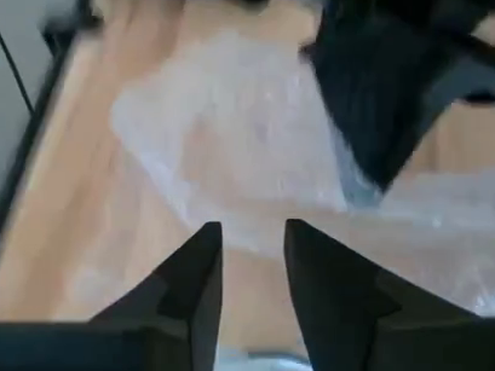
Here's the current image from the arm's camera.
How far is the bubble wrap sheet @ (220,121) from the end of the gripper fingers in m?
approximately 0.213 m
